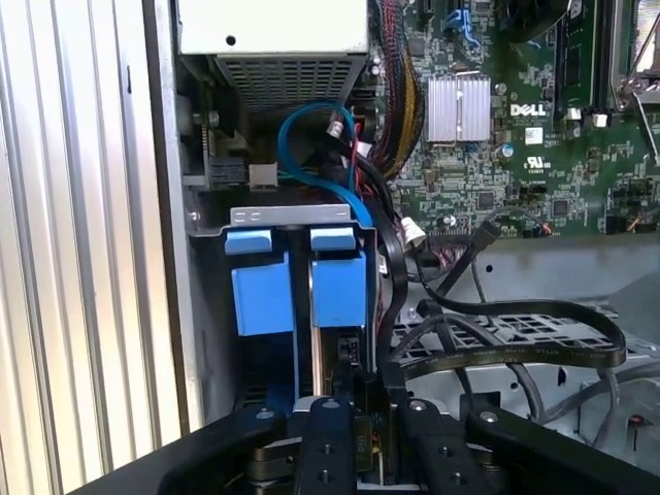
Operator: Please tell me the depth of the power supply at (273, 30) as seen from the camera. In inches, please.
Robot: 5.2 inches
Operator: in the picture how much farther away the point at (461, 227) is than the point at (300, 294)
In inches, please.
Robot: 5.1 inches
Operator: In the actual world, the point at (571, 217) is how far from the power supply at (273, 30)? In inches, please.
Robot: 10.6 inches
